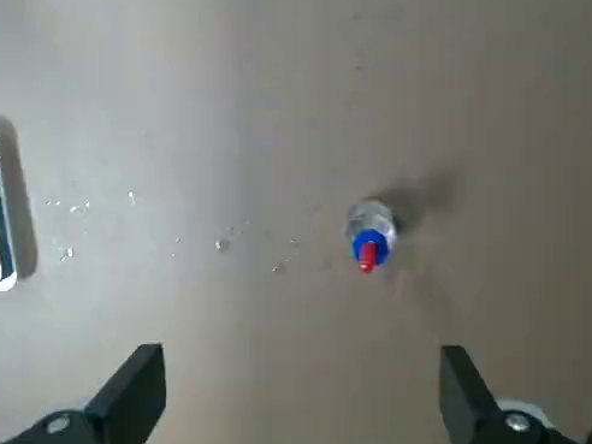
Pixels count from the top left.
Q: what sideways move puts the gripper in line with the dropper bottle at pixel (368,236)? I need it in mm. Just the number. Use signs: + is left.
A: -43
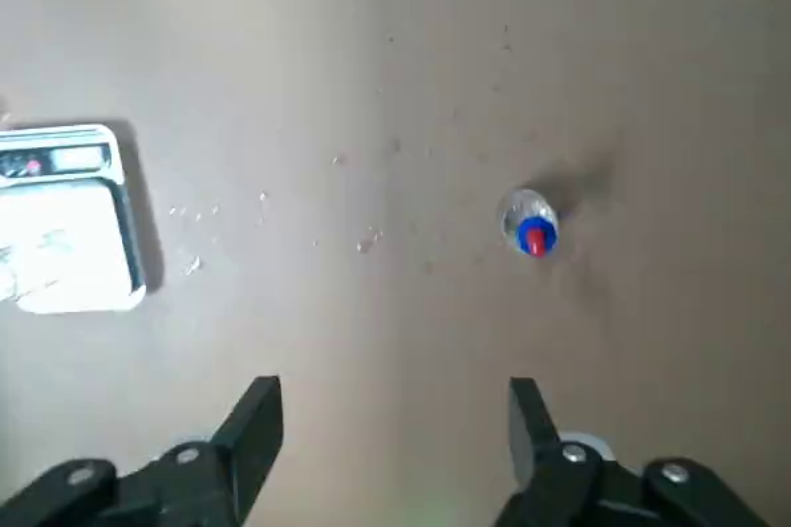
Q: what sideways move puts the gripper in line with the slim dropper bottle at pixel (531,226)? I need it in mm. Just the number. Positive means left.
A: -100
